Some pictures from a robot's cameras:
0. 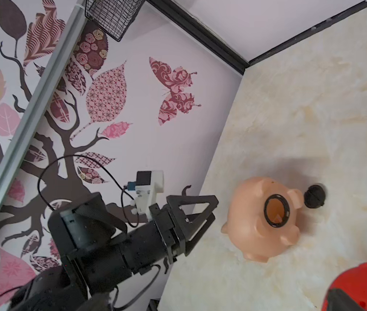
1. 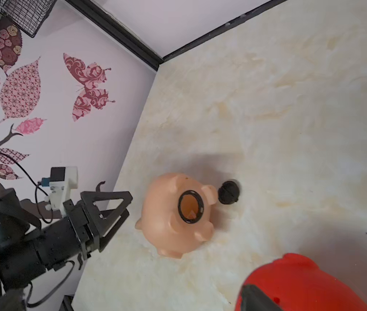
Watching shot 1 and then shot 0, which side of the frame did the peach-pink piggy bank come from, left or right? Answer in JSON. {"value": "left"}
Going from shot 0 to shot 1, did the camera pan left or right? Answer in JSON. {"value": "right"}
